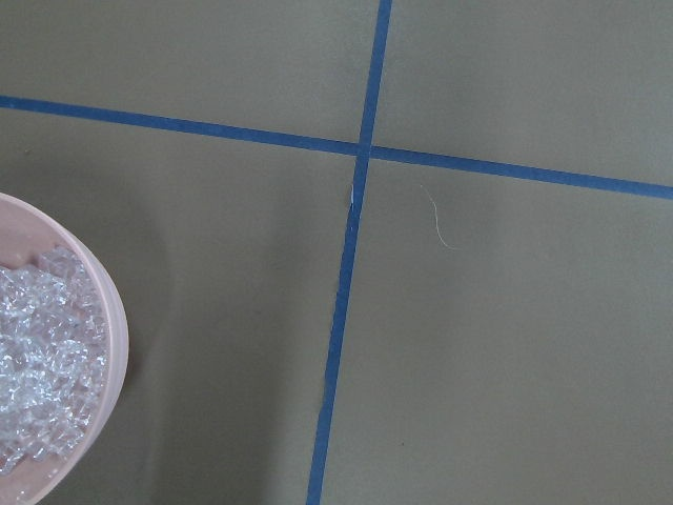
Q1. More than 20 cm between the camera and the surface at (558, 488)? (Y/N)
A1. Y

